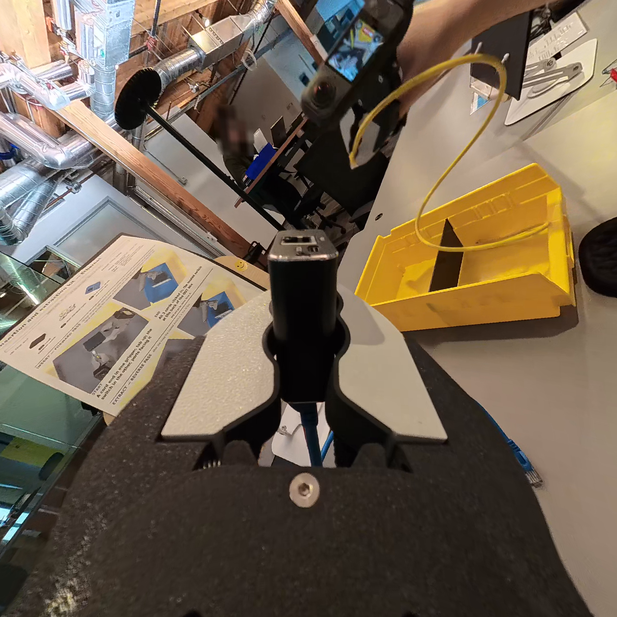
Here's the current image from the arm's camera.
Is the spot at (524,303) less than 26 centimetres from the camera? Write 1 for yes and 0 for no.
0
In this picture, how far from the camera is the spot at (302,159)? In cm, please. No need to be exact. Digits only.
143
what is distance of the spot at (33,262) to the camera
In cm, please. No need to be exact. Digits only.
312
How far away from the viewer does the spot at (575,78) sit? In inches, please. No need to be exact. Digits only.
24
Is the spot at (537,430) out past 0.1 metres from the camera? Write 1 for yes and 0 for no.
1
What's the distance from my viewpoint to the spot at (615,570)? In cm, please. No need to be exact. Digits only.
20
